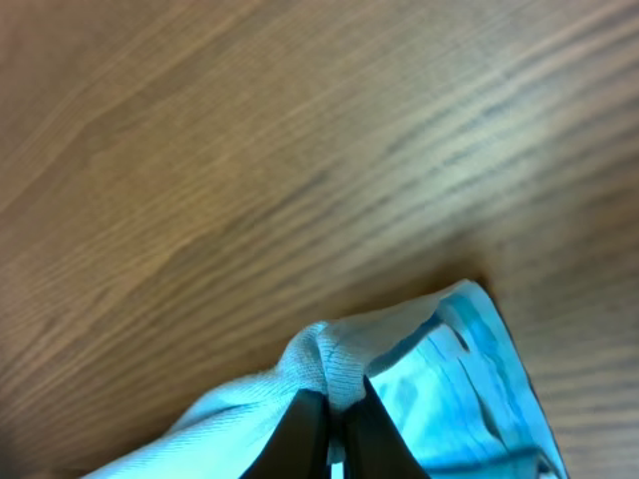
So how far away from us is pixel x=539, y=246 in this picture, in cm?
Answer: 17.7 cm
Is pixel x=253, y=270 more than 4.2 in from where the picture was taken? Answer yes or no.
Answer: yes
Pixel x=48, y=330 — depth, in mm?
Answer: 352 mm
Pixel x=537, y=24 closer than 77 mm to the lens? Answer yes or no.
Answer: no
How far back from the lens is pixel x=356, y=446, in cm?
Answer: 6.2 cm
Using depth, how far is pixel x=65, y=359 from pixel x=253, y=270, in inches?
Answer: 8.2 in
